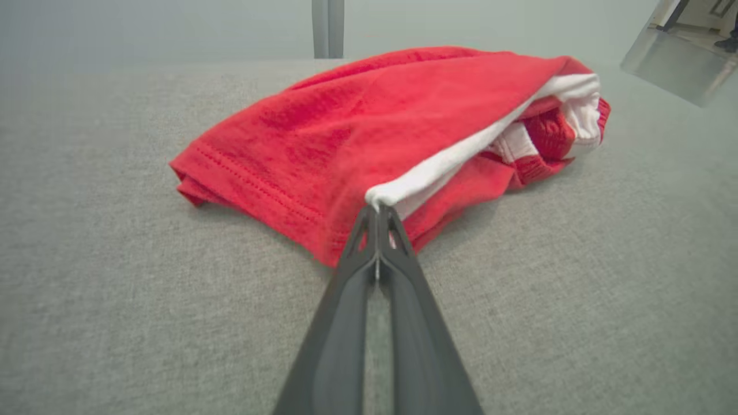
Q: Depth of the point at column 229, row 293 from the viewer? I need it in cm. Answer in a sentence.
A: The estimated depth of the point at column 229, row 293 from the camera is 12.1 cm.
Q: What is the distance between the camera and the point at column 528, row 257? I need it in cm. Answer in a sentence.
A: The point at column 528, row 257 appears at a camera distance of 15.5 cm.
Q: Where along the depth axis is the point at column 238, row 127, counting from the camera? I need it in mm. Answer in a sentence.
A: The point at column 238, row 127 lies at roughly 140 mm from the camera.
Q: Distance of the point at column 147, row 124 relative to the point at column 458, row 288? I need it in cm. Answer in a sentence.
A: The distance separating the point at column 458, row 288 and the point at column 147, row 124 is roughly 22.7 cm.
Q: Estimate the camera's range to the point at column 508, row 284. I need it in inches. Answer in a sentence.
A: The z-distance from the camera to the point at column 508, row 284 is 5.6 in.
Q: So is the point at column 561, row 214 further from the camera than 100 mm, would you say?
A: Yes.
